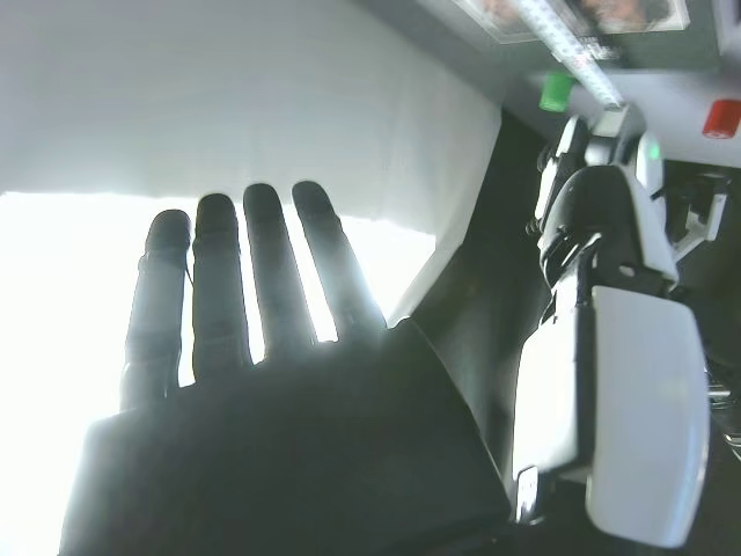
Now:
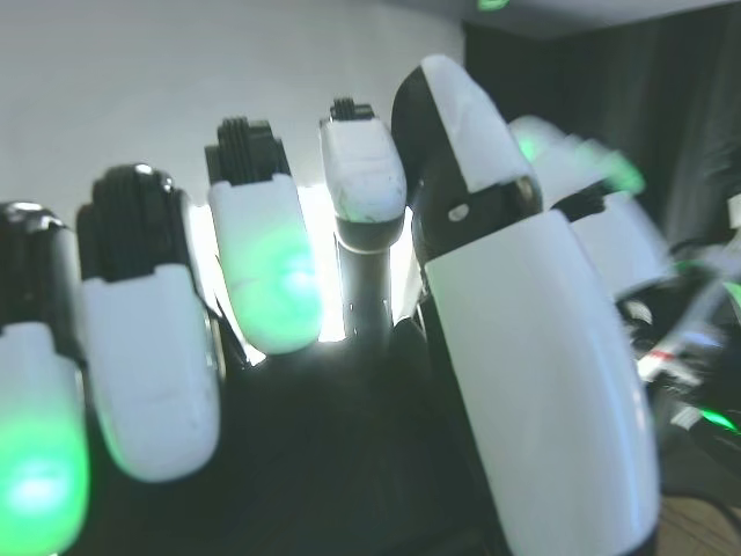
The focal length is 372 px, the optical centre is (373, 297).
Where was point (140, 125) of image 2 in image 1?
[183, 101]
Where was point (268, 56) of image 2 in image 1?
[331, 77]
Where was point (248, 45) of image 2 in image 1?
[316, 60]
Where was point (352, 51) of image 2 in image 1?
[405, 99]
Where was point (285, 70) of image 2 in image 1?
[342, 96]
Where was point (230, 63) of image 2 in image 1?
[295, 71]
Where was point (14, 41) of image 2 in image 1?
out of view
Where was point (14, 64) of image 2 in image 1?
out of view
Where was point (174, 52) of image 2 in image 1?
[244, 41]
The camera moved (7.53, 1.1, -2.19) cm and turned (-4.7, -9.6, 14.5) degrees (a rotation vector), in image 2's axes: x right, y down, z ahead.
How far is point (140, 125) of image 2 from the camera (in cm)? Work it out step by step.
Same point in image 1: (183, 101)
Lens distortion: too large to triangulate
Depth ~ 35.7 cm
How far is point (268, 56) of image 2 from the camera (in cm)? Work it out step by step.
Same point in image 1: (331, 77)
Lens distortion: too large to triangulate
Depth ~ 40.9 cm
